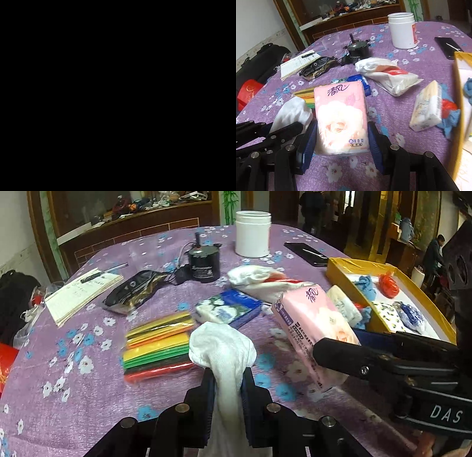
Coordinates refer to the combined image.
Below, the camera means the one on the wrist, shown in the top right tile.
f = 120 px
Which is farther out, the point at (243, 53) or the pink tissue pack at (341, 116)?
the point at (243, 53)
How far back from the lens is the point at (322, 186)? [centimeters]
12.5 cm
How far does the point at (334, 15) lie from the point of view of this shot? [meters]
1.160 m
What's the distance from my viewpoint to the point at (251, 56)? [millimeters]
1085 mm
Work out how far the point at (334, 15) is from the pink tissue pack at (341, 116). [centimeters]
140.1 cm
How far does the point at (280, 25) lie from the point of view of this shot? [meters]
1.431 m
